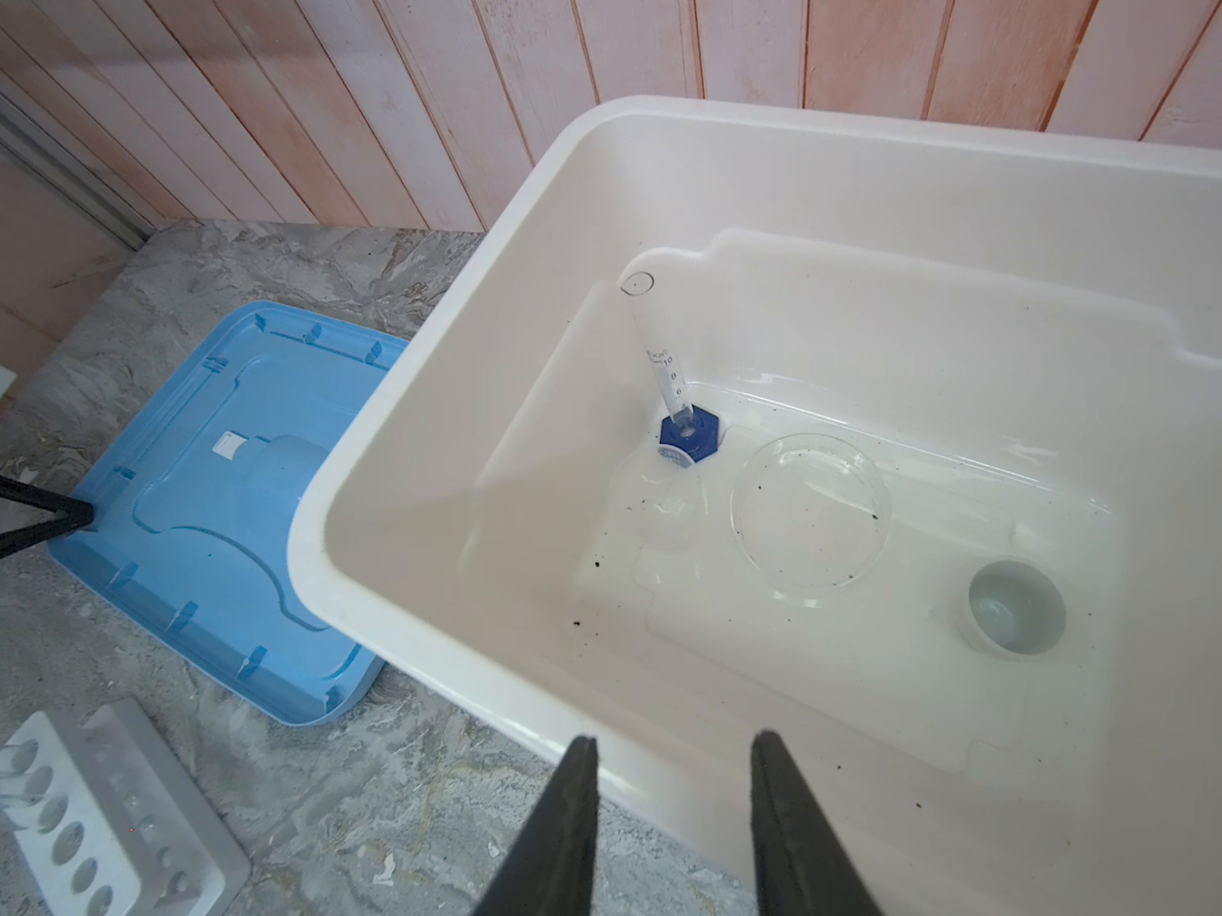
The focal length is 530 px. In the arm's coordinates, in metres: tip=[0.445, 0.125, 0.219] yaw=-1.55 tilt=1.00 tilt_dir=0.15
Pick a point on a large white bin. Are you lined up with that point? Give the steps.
Large white bin: at (1130, 351)
Going straight down, the gripper lands at: (693, 766)
Gap right in the picture ≈ 0.181 m
Gap up in the picture ≈ 0.143 m
Picture right, in the arm's axes = (cos(yaw), sin(yaw)) = (cos(-1.55), sin(-1.55)) = (0.021, -1.000)
Picture up, in the arm's axes = (-sin(yaw), cos(yaw)) = (1.000, 0.021)
Move = gap right · picture right + gap up · picture up = 0.181 · (0.021, -1.000) + 0.143 · (1.000, 0.021) = (0.147, -0.178) m
Target = tip + move = (0.445, 0.125) + (0.147, -0.178) = (0.592, -0.053) m
Length of the move = √(0.147² + (-0.178)²) = 0.231 m
Lined up (within 0.02 m)? 0.231 ≥ 0.02, so no
